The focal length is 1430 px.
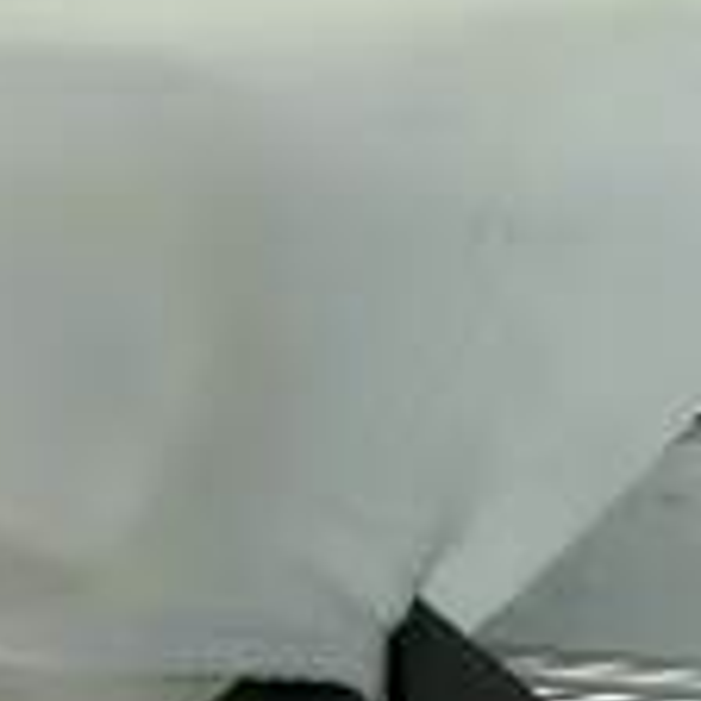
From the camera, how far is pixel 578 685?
1.426 feet

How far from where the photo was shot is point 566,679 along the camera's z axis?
1.423 feet

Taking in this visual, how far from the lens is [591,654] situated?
1.421 feet

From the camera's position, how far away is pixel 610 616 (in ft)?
1.401

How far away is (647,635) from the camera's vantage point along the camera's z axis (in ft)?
1.406

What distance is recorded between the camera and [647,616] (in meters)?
0.426

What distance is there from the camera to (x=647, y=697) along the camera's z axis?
0.433m

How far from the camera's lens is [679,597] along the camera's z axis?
42.3 centimetres
